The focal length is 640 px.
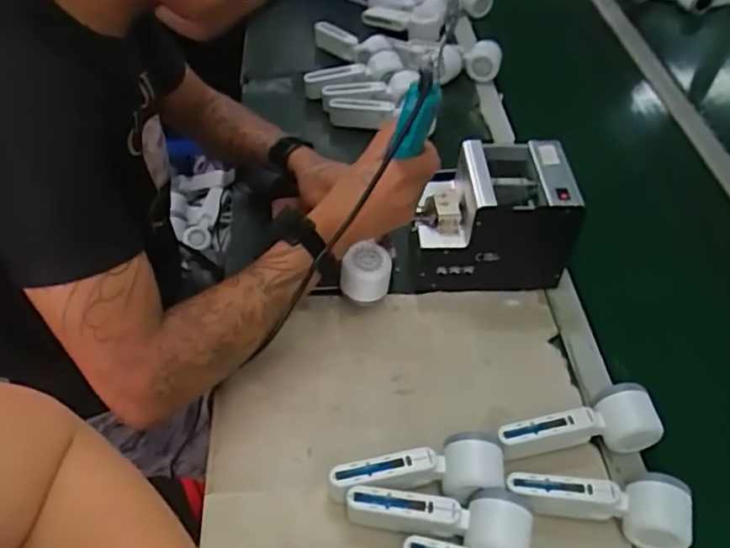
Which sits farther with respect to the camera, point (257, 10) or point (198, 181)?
point (198, 181)

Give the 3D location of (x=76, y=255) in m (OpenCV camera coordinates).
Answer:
(-0.265, -0.017, 0.591)

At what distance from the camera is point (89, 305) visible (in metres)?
0.544

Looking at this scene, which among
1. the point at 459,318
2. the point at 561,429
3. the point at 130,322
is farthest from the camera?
the point at 459,318

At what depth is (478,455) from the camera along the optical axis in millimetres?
604

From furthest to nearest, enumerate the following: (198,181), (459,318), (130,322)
(198,181), (459,318), (130,322)

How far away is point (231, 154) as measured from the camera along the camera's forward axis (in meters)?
0.890

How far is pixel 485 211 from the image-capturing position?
69.9 cm

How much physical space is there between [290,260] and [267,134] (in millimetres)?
288

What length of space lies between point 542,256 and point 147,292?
0.440m

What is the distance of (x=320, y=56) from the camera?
1113mm

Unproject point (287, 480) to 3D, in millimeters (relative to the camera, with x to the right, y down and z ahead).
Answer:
(-77, 203, 632)

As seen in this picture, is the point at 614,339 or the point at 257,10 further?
the point at 257,10

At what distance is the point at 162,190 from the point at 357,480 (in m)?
0.419

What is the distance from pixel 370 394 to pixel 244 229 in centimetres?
31.6

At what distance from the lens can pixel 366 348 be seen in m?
0.740

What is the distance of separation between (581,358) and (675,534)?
21.4 cm

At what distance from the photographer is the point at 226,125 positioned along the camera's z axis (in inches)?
35.22

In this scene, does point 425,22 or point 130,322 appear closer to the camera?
point 130,322

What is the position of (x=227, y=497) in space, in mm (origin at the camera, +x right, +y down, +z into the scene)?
(-132, 214, 615)

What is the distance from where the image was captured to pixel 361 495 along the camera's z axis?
59.1 centimetres

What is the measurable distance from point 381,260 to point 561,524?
327 millimetres

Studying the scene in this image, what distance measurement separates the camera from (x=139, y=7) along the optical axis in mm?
648
